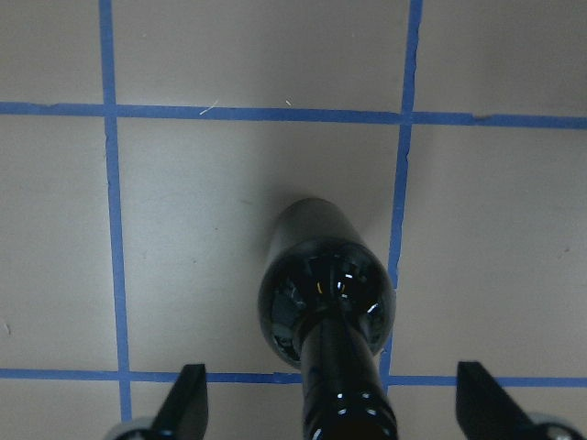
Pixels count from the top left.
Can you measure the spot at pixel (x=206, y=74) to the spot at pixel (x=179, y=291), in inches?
7.3
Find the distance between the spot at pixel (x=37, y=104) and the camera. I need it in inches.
13.5
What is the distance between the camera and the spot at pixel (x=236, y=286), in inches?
14.8
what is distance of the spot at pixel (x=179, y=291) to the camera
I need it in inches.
14.9
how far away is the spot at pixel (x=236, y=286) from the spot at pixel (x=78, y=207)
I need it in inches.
5.9
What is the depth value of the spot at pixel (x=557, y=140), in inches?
13.8
